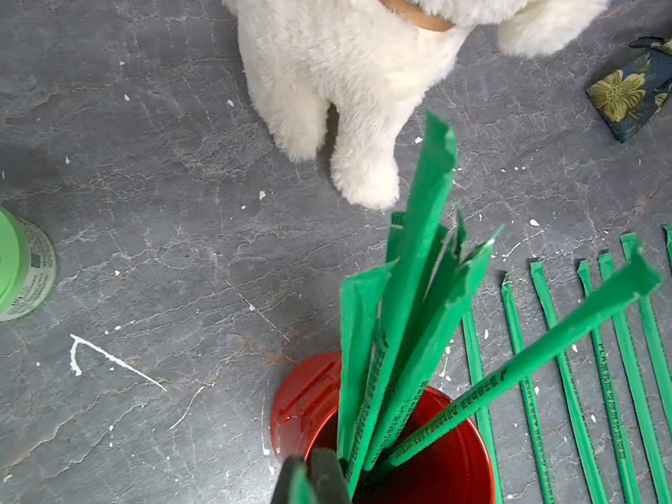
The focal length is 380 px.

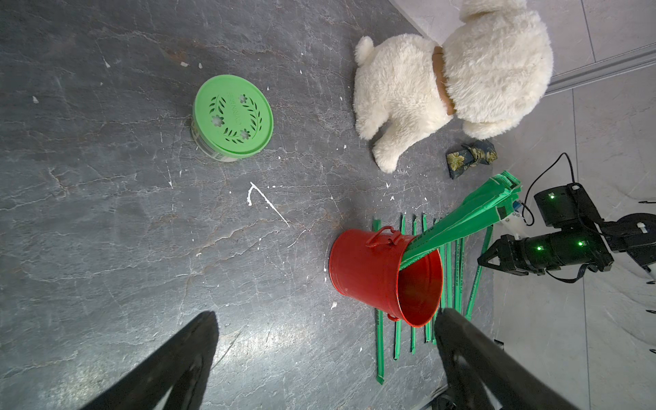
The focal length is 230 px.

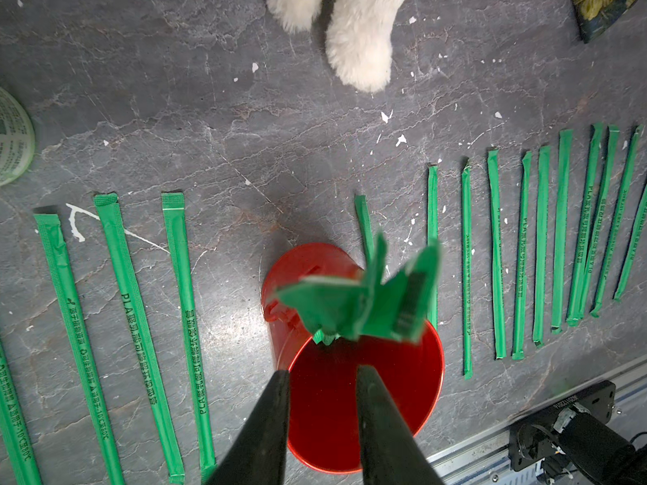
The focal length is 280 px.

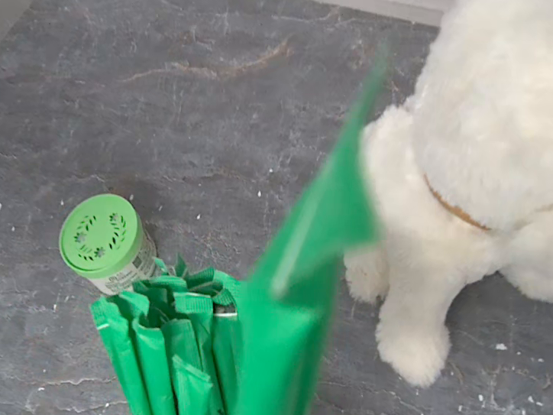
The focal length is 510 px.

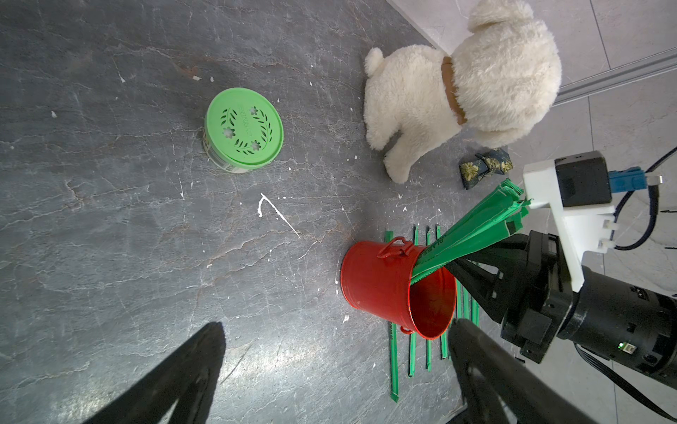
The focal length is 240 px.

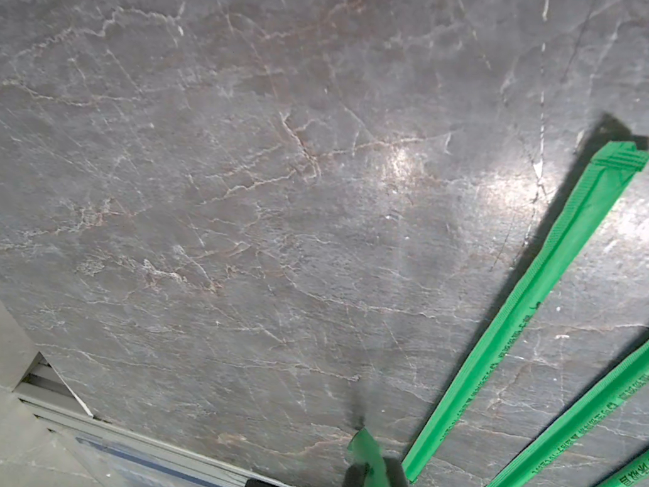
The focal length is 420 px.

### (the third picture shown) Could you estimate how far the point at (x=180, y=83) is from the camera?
18.4 cm

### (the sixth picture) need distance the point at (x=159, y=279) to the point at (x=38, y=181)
6.0 cm

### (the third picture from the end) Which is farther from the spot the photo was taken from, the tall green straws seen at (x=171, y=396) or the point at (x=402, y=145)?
the point at (x=402, y=145)

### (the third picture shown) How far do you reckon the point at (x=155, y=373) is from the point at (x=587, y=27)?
49.4 cm

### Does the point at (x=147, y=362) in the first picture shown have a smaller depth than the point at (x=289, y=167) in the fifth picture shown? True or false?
true

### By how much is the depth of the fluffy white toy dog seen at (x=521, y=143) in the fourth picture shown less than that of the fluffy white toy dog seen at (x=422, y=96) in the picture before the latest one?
9.0 cm

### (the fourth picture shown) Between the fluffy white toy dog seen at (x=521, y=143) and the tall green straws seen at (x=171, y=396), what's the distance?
17.1 cm

